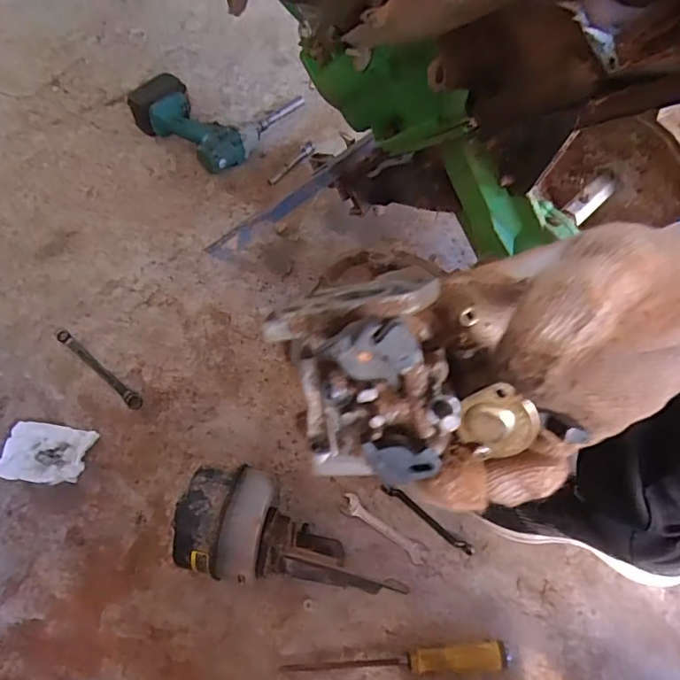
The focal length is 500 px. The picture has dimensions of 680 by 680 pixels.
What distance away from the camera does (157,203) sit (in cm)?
95.8

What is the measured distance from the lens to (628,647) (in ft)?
1.939

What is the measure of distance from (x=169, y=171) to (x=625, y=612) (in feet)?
3.380

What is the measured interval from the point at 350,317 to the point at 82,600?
0.678 metres

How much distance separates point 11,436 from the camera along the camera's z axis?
733 mm

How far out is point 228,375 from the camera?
788 millimetres

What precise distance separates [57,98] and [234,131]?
472 millimetres

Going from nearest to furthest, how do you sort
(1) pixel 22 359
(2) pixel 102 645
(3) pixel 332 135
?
(2) pixel 102 645, (1) pixel 22 359, (3) pixel 332 135

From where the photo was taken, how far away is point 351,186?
0.800m

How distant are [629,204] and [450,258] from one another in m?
0.284

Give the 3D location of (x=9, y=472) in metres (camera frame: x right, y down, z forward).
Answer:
(-0.466, 0.186, 0.708)

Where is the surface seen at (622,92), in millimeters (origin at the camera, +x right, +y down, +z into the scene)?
(182, -159, 323)

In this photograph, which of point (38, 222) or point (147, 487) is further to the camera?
point (38, 222)

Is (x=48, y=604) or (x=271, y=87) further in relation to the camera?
(x=271, y=87)

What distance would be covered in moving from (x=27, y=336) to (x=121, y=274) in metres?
0.180

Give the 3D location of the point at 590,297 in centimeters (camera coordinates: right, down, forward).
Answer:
(7.4, -1.3, 14.8)

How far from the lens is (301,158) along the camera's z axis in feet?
3.245

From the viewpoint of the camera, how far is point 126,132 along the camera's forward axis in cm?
103.5

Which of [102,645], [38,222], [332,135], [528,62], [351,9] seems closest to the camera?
[351,9]

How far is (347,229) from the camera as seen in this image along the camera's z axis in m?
0.921

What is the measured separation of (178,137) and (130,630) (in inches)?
33.94

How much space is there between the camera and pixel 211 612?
0.624m

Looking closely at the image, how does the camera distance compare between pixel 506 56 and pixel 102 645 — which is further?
pixel 102 645
